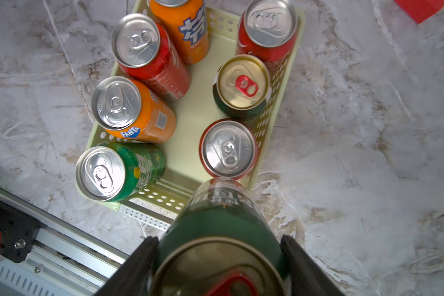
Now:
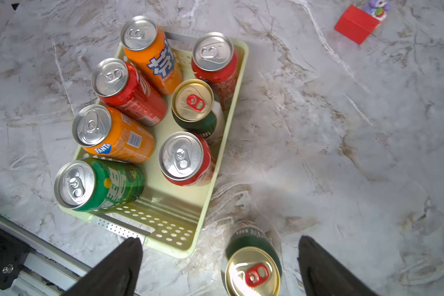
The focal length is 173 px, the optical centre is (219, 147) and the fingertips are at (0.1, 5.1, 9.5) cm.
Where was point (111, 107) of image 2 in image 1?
[136, 80]
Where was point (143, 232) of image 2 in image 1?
[166, 219]
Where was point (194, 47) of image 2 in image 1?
[245, 10]
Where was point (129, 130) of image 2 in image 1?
[157, 110]
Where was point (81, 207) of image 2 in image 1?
[110, 199]
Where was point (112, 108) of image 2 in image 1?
[138, 82]
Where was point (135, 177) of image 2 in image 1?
[159, 160]
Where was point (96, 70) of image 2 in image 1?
[115, 29]
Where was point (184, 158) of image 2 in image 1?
[231, 153]
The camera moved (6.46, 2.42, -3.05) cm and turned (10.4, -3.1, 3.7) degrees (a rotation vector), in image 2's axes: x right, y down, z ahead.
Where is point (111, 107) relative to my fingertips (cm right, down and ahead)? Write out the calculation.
Match in image 1: (136, 80)
Lens distortion: small
Without the rotation = (136, 80) rotated by (-10.4, 3.1, -3.7) degrees = (148, 120)
Disparity in x = 148 − 111 = 37 px
Pixels from centre = 148 − 219 = -71 px
Depth = (focal length × move right − pixels from centre × move ahead) / disparity = (173 × 6.46 − (-71) × (-3.05)) / 37 = (1117.58 − 216.55) / 37 = 901.03 / 37 = 24.4 cm
Right of the camera ≈ -15.4 cm
Down from the camera ≈ -5.2 cm
From the fingertips = (right, down, depth) − fingertips = (-15.4, -5.2, 24.4) − (0.1, 5.1, 9.5) = (-15.5, -10.3, 14.9) cm
Between the fingers? no
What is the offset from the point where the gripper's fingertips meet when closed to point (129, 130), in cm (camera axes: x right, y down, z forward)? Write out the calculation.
Match in image 1: (157, 110)
Lens distortion: small
Without the rotation = (157, 110) rotated by (-10.4, 3.1, -3.7) degrees = (167, 146)
Disparity in x = 167 − 129 = 38 px
Pixels from centre = 167 − 219 = -52 px
Depth = (focal length × move right − pixels from centre × move ahead) / disparity = (173 × 6.46 − (-52) × (-3.05)) / 38 = (1117.58 − 158.6) / 38 = 958.98 / 38 = 25.2 cm
Right of the camera ≈ -13.2 cm
Down from the camera ≈ -2.3 cm
From the fingertips = (right, down, depth) − fingertips = (-13.2, -2.3, 25.2) − (0.1, 5.1, 9.5) = (-13.3, -7.4, 15.7) cm
Between the fingers? no
